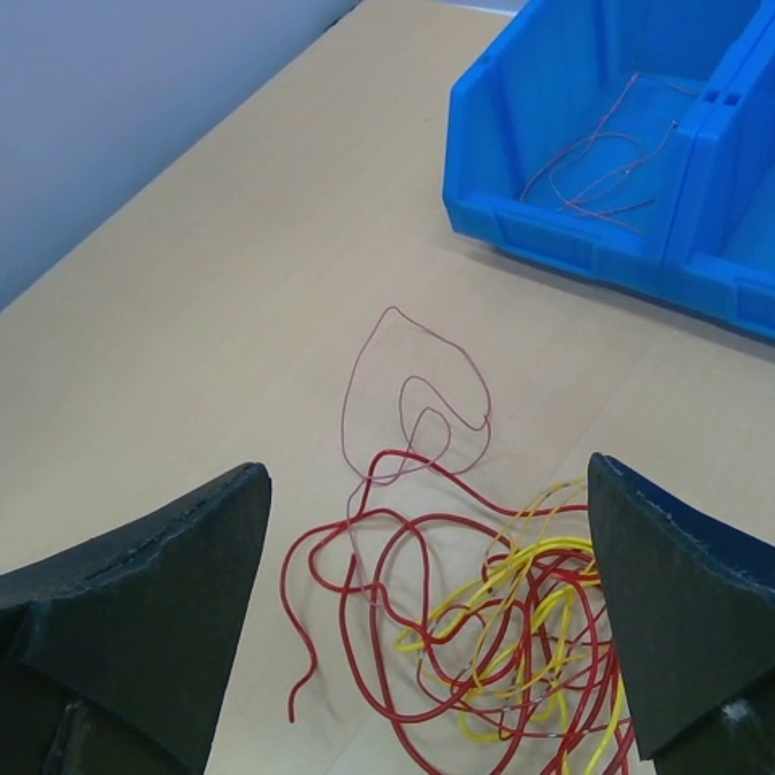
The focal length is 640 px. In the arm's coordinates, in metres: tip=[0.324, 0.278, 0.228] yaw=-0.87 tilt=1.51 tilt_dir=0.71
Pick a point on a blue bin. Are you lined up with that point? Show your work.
Blue bin: pixel (577, 244)
Spot straight below the gripper: (537, 665)
Gap right in the picture ≈ 0.051 m
Gap up in the picture ≈ 0.221 m
Picture right, in the arm's axes = (cos(yaw), sin(yaw)) = (cos(-0.87), sin(-0.87)) = (0.645, -0.764)
Picture up, in the arm's axes = (-sin(yaw), cos(yaw)) = (0.764, 0.645)
Move = gap right · picture right + gap up · picture up = 0.051 · (0.645, -0.764) + 0.221 · (0.764, 0.645) = (0.202, 0.104) m
New position = tip + move = (0.324, 0.278) + (0.202, 0.104) = (0.526, 0.382) m
Distance to move = √(0.202² + 0.104²) = 0.227 m
Lined up (within 0.02 m)? 0.227 ≥ 0.02, so no
